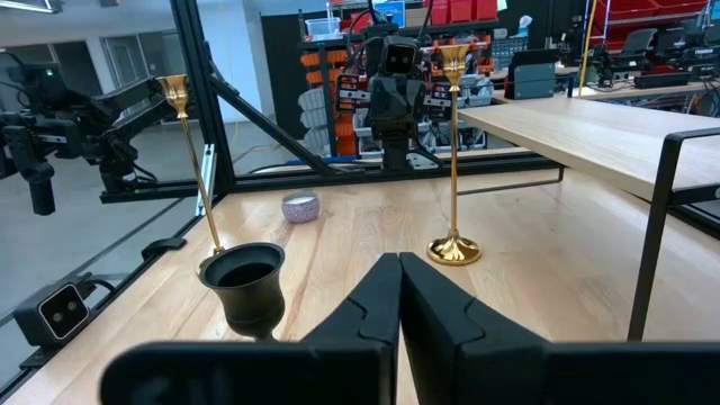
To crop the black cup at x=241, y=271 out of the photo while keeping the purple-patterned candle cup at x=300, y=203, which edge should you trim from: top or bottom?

Bottom.

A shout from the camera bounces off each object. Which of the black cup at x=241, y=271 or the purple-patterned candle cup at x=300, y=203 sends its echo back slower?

The purple-patterned candle cup.

